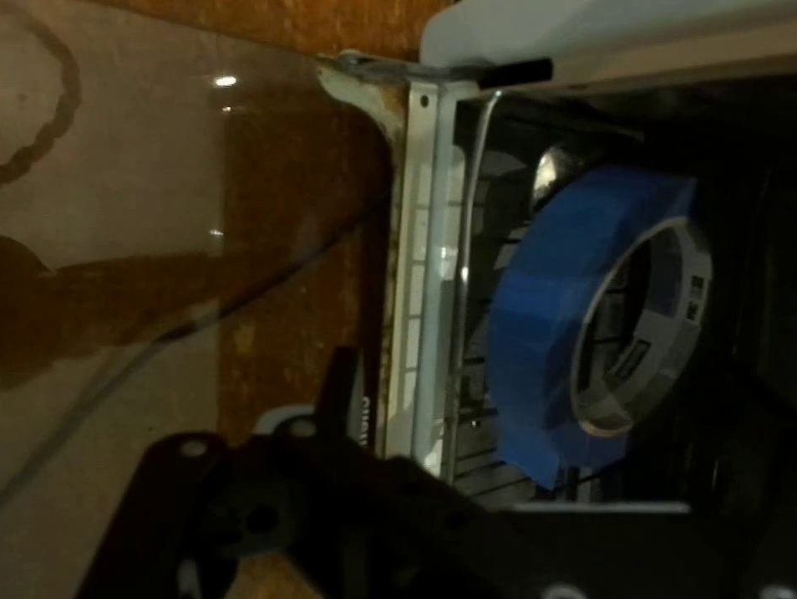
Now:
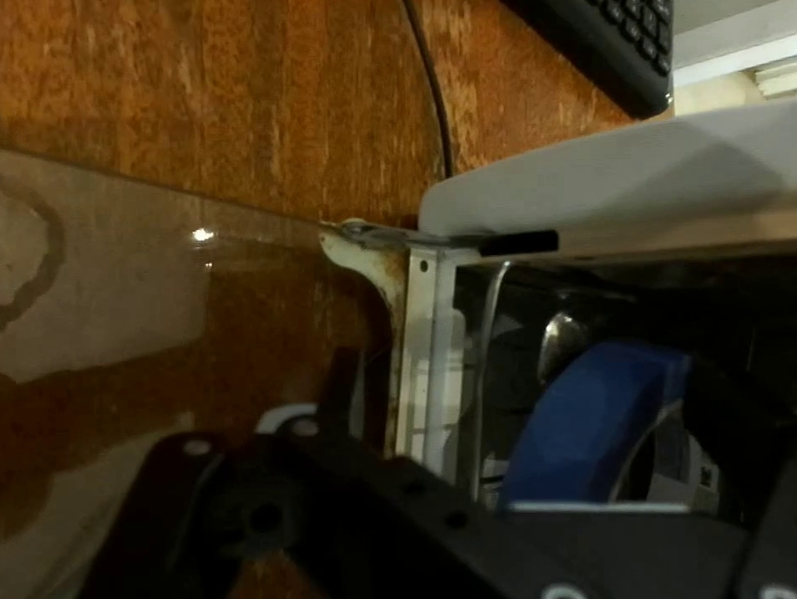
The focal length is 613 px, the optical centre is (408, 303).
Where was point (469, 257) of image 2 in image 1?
[468, 90]
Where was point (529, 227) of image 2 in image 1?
[525, 57]
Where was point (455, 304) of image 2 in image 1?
[455, 140]
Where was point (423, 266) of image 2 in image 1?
[424, 101]
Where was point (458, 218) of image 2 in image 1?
[457, 49]
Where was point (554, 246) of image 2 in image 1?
[548, 75]
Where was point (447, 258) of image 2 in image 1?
[447, 92]
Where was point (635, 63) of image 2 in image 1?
out of view
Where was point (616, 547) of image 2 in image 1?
on the gripper
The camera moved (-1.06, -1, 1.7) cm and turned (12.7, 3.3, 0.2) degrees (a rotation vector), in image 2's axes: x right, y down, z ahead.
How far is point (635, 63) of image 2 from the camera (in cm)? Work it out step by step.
In image 1: out of view, so can't triangulate
Estimated depth ≈ 35.1 cm
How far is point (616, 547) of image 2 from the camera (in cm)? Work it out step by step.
In image 1: it moves with the camera, so can't triangulate
Estimated depth ≈ 8.8 cm
